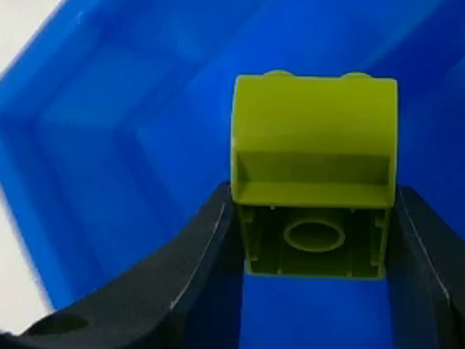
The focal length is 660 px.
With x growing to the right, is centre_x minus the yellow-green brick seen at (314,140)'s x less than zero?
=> yes
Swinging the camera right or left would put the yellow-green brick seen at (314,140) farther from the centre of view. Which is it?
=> left
